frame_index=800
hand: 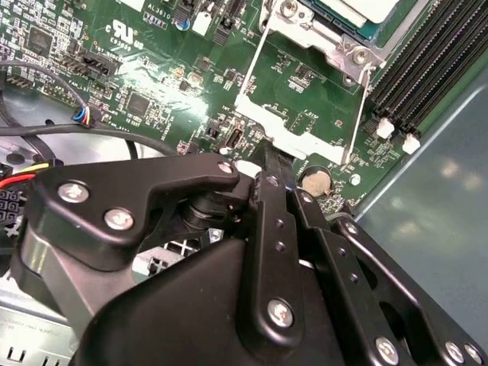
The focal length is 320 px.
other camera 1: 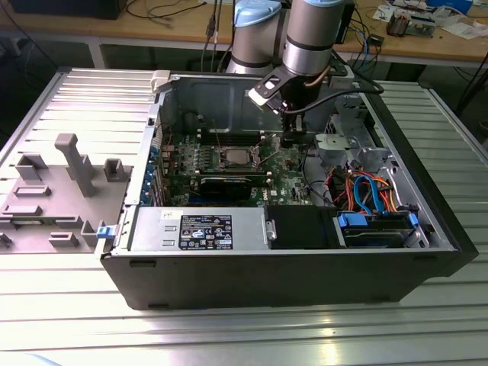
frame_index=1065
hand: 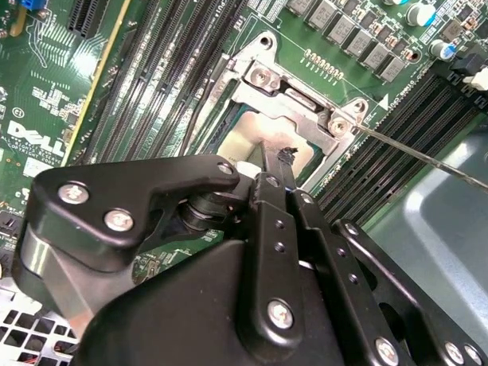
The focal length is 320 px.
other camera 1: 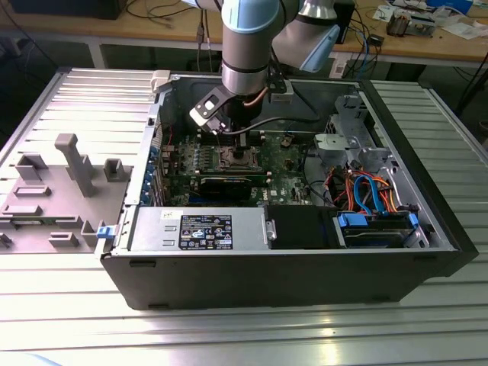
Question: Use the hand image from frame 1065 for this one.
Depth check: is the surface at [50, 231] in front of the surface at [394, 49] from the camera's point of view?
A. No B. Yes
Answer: B

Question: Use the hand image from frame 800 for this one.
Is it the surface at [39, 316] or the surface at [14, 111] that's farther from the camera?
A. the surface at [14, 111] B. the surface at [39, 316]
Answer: A

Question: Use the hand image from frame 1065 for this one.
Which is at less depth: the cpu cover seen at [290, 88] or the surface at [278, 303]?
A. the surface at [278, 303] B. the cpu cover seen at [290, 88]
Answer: A

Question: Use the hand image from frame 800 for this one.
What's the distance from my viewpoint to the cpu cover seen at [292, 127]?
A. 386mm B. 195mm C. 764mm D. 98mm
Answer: B

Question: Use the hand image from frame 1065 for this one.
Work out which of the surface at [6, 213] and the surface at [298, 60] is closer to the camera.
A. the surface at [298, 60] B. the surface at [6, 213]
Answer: A

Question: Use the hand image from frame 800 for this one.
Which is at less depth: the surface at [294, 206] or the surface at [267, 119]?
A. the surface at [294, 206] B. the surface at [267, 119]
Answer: A

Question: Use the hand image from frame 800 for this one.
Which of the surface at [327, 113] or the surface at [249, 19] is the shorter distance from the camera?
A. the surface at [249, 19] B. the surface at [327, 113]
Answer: A

